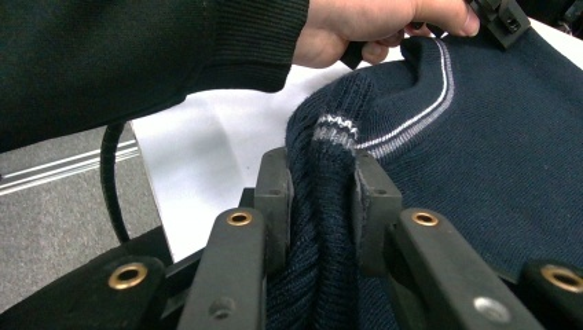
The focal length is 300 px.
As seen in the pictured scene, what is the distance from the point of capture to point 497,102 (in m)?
0.224

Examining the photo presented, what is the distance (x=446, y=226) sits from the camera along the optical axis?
0.071 meters

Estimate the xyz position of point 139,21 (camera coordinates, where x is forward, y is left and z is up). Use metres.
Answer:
(0.118, 0.060, 0.058)

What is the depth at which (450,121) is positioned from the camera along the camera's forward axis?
202 mm

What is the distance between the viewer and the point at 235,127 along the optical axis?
0.752ft

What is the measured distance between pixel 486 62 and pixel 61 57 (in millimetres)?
282

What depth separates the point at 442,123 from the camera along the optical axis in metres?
0.199

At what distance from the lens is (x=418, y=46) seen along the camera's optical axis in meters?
0.227

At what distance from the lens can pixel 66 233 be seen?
84.5cm

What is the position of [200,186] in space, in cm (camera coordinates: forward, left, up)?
(19.5, 5.9, -1.3)

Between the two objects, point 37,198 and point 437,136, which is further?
point 37,198

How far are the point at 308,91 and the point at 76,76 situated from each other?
18.3 cm

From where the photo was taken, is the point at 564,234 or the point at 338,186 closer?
the point at 338,186

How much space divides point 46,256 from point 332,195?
100.1 centimetres

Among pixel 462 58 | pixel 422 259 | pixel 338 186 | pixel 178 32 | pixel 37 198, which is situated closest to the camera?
pixel 422 259

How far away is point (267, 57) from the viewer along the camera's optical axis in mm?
161

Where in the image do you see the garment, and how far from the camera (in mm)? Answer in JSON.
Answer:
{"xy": [494, 158], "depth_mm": 200}

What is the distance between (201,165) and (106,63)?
0.096 meters
